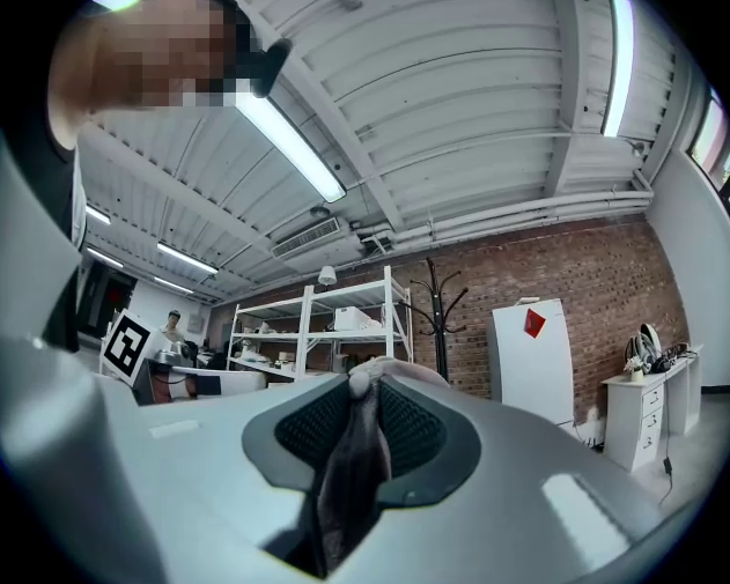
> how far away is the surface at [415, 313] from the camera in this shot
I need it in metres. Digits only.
1.91
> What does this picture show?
It shows a fisheye view from a gripper in a workshop-like room with a brick wall, white shelving and furniture along the wall.
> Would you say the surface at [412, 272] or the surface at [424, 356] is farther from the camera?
surface at [412, 272]
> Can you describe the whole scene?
A wide, round-edged view looks past a grey gripper with dark textured jaws into a room with a white beamed ceiling and long strip lights. Along a brick wall stand white shelves, a dark coat rack, a white fridge with a red diamond on it, and a white desk with drawers. A person's blurred-out face is close by at the upper left, and another person is in the background.
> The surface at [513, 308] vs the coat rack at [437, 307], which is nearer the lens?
coat rack at [437, 307]
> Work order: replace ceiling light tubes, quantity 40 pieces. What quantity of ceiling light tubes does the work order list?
The work order lists 40 pieces.
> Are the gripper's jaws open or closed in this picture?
Closed, or nearly closed
